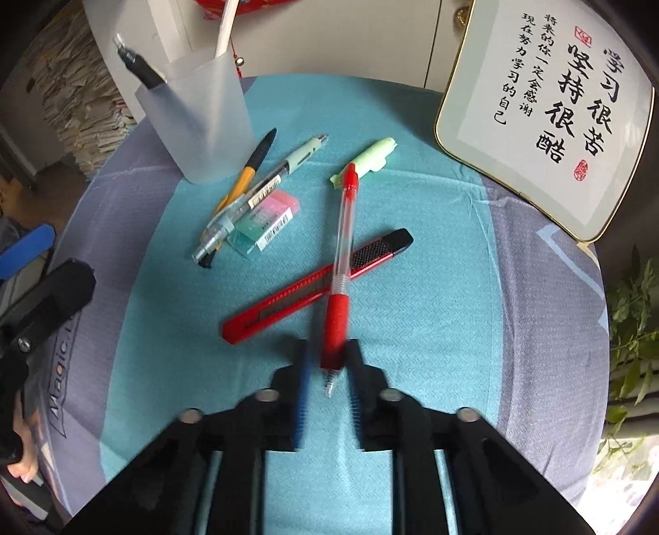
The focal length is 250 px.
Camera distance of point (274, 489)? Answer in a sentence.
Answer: Relative to the camera, point (274, 489) sits at a depth of 0.100 meters.
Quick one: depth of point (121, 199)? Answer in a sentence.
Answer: The range from the camera to point (121, 199) is 0.179 meters.
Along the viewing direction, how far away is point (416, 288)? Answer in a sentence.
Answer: Seen from the camera, point (416, 288) lies at a depth of 0.140 meters.
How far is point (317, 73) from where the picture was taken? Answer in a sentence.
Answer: The camera is separated from point (317, 73) by 0.399 meters.
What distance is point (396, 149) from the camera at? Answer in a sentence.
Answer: The camera's distance to point (396, 149) comes out to 0.183 meters.
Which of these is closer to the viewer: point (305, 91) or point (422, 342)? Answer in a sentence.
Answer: Of point (305, 91) and point (422, 342), the camera is closer to point (422, 342).
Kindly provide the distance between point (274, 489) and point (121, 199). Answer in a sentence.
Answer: The direct distance between point (274, 489) and point (121, 199) works out to 0.270 meters.
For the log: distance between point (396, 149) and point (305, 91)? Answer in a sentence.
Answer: From point (396, 149) to point (305, 91) it is 0.140 meters.
